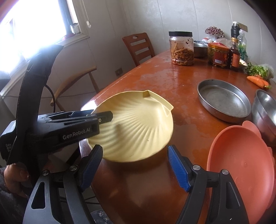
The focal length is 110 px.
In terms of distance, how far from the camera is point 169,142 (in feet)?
0.491

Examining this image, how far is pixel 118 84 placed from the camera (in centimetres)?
32.3

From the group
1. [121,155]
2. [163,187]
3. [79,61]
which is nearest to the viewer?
[163,187]

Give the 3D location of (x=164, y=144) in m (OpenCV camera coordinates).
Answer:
(0.033, 0.032, 0.120)

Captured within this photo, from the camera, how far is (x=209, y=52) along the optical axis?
0.307m

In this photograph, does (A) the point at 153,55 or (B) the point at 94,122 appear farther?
(A) the point at 153,55

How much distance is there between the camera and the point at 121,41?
1.059 m

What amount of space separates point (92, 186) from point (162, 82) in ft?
0.931

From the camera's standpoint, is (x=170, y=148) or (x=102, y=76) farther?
(x=102, y=76)

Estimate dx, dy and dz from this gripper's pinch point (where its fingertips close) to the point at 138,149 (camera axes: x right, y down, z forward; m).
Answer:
(0.002, 0.005, 0.006)

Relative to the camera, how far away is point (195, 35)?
0.730m

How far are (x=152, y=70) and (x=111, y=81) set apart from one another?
0.927 metres

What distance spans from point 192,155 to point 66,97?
94.5 cm

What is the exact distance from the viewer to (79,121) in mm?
103

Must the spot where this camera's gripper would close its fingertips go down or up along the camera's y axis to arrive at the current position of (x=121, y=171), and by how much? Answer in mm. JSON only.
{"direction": "down", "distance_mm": 38}

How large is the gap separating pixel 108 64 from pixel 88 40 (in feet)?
1.221

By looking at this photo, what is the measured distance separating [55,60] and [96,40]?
1.523ft

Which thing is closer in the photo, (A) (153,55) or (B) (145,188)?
(B) (145,188)

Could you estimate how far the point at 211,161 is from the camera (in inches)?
3.54

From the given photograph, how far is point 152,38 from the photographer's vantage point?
1022 millimetres

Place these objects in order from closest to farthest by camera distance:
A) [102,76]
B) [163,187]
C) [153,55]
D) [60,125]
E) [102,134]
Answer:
[60,125]
[163,187]
[102,134]
[102,76]
[153,55]

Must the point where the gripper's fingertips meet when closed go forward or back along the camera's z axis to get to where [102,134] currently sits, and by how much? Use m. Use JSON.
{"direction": "forward", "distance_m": 0.034}

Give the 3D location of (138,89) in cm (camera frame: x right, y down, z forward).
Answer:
(0.5, -7.5, 27.4)

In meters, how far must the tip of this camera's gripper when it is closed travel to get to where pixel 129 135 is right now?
0.033

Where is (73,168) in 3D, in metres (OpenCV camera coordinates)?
(-0.053, 0.043, 0.071)

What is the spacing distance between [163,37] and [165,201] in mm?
1376

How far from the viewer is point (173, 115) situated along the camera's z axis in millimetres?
185
